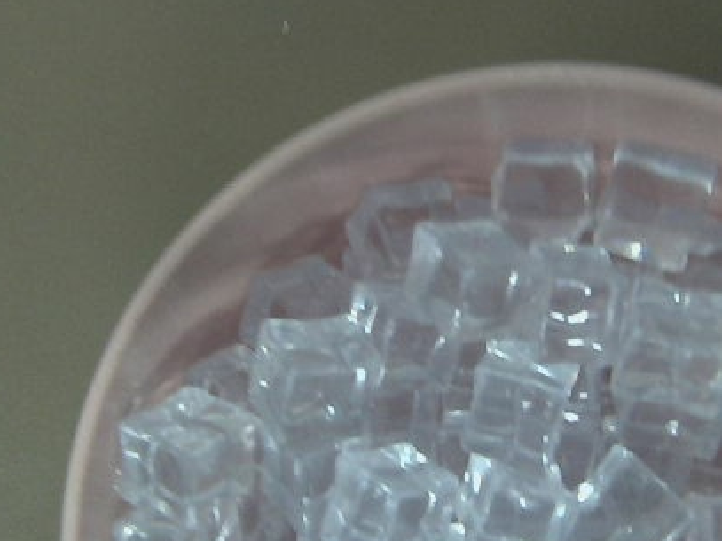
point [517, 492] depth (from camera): 192 mm
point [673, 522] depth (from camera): 194 mm
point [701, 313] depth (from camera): 182 mm
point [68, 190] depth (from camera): 270 mm
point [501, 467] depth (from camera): 193 mm
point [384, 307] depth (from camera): 193 mm
